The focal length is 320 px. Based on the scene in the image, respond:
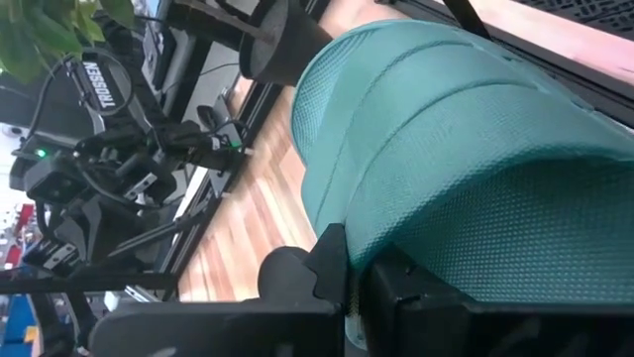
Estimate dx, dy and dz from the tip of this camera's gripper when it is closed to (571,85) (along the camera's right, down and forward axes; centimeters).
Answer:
(15.8, -8.2, 10.3)

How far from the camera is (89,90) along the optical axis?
511mm

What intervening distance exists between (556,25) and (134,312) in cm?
31.0

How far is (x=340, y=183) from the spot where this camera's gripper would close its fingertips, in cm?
1.8

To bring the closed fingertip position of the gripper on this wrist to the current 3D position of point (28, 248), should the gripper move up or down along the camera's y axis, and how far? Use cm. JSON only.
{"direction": "down", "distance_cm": 6.1}

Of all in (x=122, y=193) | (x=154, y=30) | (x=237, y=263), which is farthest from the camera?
(x=154, y=30)

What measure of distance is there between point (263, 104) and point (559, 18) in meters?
0.416

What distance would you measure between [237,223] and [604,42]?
20.77 inches

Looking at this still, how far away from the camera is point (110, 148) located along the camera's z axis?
46.5 cm

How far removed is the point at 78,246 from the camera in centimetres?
35.7

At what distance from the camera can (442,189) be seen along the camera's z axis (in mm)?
69

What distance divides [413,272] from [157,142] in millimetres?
531

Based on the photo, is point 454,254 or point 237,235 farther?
point 237,235

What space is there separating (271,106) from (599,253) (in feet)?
1.675

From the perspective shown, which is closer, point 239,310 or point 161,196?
point 239,310

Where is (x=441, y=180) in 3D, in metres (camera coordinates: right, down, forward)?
(0.027, 0.000, 0.070)

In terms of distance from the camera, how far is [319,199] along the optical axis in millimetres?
122

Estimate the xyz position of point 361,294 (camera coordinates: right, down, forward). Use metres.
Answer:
(0.012, 0.030, 0.086)

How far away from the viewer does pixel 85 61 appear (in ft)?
1.751

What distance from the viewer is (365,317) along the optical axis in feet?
0.277

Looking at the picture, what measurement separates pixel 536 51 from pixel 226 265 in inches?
21.29

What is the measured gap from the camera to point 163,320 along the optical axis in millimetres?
36

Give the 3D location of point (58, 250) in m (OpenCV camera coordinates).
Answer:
(-0.311, 0.084, 0.383)

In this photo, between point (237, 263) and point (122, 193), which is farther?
point (237, 263)

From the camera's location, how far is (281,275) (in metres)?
0.313

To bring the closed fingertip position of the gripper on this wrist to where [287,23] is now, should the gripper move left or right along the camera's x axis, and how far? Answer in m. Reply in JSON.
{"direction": "left", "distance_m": 0.046}

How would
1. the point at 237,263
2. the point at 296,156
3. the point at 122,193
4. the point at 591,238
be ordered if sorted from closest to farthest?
the point at 591,238 → the point at 122,193 → the point at 296,156 → the point at 237,263
